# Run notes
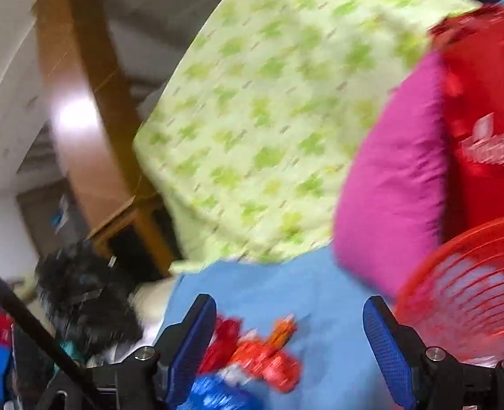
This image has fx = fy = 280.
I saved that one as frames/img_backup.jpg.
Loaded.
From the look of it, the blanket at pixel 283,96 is 107 cm from the camera.
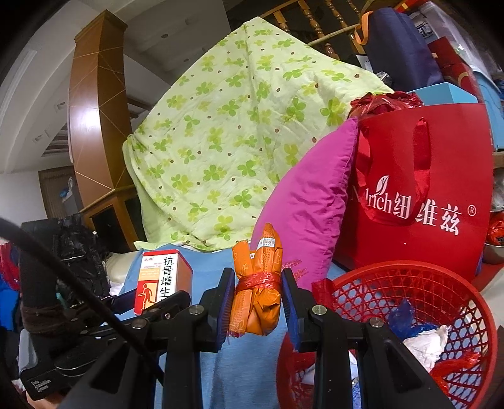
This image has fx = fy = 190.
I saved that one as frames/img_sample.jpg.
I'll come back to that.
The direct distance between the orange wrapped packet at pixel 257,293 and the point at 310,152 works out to 37 cm.
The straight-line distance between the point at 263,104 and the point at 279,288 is 83 cm.
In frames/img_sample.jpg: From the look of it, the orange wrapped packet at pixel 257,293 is 11 cm from the camera.
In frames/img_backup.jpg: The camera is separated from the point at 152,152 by 126 cm.
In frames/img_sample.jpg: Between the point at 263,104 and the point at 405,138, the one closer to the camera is the point at 405,138.
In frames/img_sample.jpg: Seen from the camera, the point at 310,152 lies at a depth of 40 cm.
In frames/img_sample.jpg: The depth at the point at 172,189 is 102 cm.
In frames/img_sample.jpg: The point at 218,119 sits 97 cm from the camera.
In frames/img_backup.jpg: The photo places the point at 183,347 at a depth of 8 cm.
